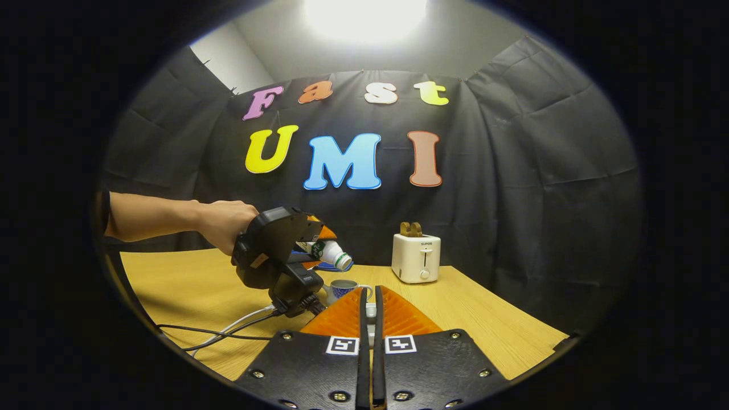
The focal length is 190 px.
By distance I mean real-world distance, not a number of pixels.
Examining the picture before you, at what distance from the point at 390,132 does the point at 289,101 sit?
723 mm

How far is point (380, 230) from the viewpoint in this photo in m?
0.788

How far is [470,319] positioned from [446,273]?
0.376 metres

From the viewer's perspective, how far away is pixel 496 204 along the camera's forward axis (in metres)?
0.645

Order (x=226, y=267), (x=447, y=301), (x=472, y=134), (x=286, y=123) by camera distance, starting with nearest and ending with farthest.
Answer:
(x=447, y=301) → (x=226, y=267) → (x=472, y=134) → (x=286, y=123)

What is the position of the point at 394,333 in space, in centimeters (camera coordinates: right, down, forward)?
(1.4, 7.1, 7.0)

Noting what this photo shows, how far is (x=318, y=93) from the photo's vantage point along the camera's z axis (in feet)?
2.938

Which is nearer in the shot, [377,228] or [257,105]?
[377,228]

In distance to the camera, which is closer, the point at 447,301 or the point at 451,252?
the point at 447,301

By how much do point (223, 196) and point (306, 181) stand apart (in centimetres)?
52.4

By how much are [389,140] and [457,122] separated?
405mm

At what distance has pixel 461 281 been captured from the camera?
50.0cm

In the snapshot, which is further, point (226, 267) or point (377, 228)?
point (377, 228)

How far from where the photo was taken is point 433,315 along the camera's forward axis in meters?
0.303

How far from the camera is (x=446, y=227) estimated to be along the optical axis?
0.767 metres

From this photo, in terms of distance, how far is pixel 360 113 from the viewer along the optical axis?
84.6 centimetres

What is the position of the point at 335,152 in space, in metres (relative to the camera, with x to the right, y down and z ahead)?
(-0.146, -0.307, 0.817)

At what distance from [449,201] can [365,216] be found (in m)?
0.393

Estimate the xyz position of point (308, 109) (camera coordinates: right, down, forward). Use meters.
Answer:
(-0.334, -0.665, 0.874)

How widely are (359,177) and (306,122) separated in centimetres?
49.3

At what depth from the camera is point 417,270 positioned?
507 mm

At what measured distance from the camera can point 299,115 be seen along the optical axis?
34.25 inches

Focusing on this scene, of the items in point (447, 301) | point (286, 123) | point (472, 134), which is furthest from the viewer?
point (286, 123)
